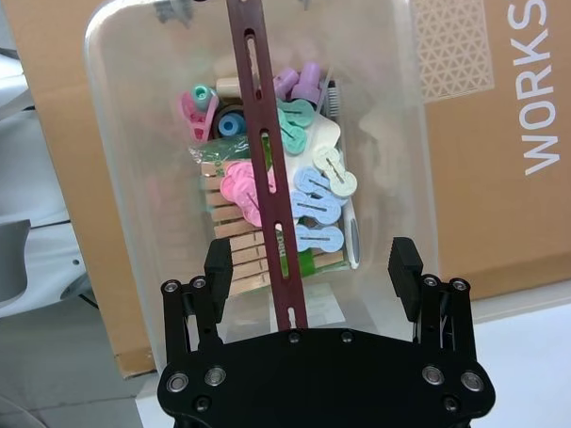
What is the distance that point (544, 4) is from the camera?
0.36m

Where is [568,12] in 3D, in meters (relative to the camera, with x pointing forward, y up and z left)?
(0.362, 0.199, -0.280)

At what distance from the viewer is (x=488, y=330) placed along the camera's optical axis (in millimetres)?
379

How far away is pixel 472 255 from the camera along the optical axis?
0.40 metres

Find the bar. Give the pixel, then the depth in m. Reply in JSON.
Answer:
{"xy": [266, 166], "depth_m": 0.201}

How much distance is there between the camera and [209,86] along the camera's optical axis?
0.36 meters

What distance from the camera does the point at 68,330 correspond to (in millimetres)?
926

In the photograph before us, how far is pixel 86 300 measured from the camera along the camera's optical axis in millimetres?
908

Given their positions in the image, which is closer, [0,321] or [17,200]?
[17,200]

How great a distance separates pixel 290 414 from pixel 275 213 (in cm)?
11.7

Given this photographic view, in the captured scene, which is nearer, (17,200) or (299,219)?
(299,219)

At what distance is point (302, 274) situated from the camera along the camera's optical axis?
36.9 centimetres

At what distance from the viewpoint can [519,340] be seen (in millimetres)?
381

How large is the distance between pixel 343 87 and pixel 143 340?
340mm

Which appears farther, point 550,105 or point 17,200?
point 17,200

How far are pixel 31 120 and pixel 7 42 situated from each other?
1.723 ft

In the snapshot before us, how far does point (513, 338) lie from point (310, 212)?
0.838ft

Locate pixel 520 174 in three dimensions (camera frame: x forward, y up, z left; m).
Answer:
(0.389, 0.042, -0.249)
